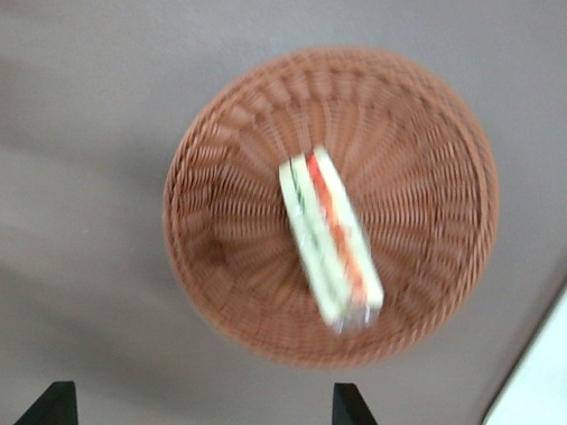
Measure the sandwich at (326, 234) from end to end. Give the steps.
Physical size ≈ 15.9 cm
Edges: (297, 156), (361, 325)
Size in the image = √((361 − 297)² + (325 − 156)²) = 181 px
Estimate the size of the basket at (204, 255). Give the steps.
Physical size ≈ 28.8 cm
Edges: (164, 208), (498, 208)
Size in the image = 498 − 164 = 334 px
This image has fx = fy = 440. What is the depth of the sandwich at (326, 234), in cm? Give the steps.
Depth = focal length × physical size / size in the image = 440 × 15.9 / 181 = 38.7 cm
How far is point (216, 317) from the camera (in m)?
0.427
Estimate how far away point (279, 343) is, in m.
0.441
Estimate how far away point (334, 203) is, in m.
0.361
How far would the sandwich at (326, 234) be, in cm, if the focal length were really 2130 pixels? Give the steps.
Depth = focal length × physical size / size in the image = 2130 × 15.9 / 181 = 187.1 cm
